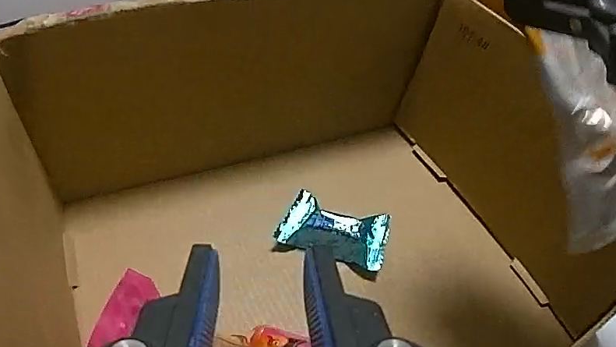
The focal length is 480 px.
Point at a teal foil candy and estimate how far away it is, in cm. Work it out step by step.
Location: (355, 239)
Opposite edges: (285, 214), (385, 245)
Apparent size = √((385 − 285)² + (245 − 214)²) = 105 px
True size ≈ 6.4 cm
Depth = focal length × true size ÷ apparent size = 480 × 6.4 ÷ 105 = 29.3 cm
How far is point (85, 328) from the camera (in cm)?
23.1
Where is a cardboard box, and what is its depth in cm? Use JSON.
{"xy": [131, 137], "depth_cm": 29.0}
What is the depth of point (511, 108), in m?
0.278
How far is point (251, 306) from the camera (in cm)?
25.2
